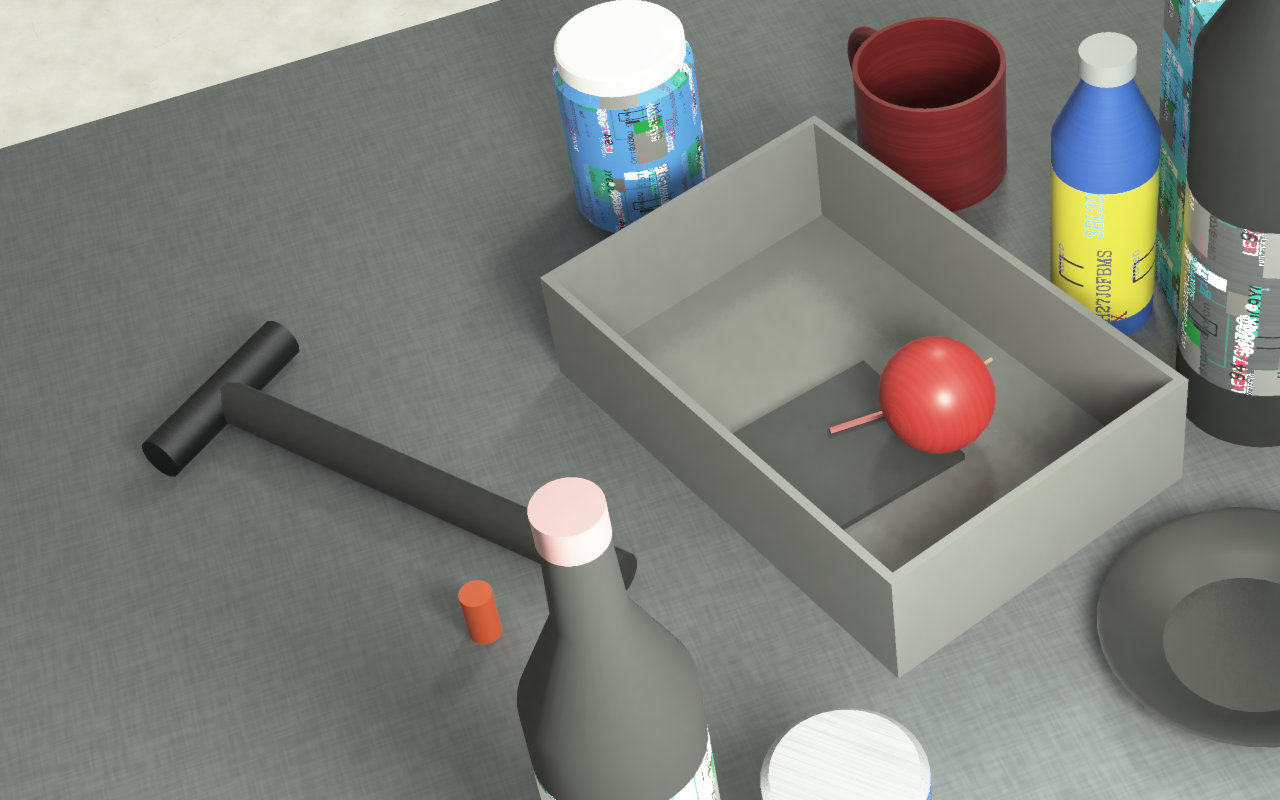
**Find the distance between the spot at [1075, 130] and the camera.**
About 1.2 m.

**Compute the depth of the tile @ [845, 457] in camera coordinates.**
About 1.3 m.

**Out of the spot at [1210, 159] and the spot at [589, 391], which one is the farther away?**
The spot at [589, 391].

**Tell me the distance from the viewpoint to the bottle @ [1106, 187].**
About 1.2 m.

